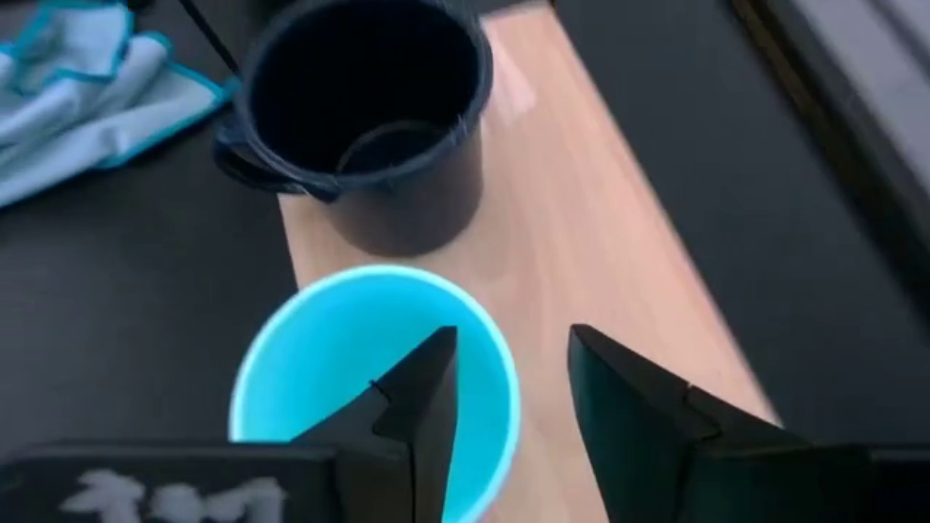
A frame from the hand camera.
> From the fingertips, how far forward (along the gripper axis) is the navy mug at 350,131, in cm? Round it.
18 cm.
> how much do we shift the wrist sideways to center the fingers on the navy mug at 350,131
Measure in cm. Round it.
8 cm left, approximately.
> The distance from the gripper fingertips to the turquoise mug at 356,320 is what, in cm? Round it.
Looks like 7 cm.
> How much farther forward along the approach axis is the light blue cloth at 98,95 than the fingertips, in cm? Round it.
Roughly 26 cm.
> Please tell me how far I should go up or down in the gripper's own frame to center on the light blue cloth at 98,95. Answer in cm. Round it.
The gripper should go 5 cm up.
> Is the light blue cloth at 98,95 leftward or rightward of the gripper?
I'm going with left.
